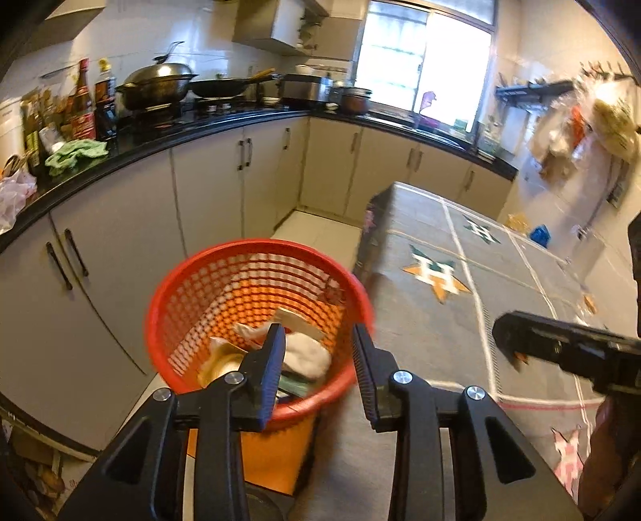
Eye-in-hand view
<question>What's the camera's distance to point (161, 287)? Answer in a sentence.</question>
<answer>It's roughly 207 millimeters from the lens.</answer>
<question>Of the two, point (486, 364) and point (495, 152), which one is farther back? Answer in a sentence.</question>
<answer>It's point (495, 152).</answer>
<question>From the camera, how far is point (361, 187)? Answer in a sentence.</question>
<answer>It's 1596 millimeters away.</answer>
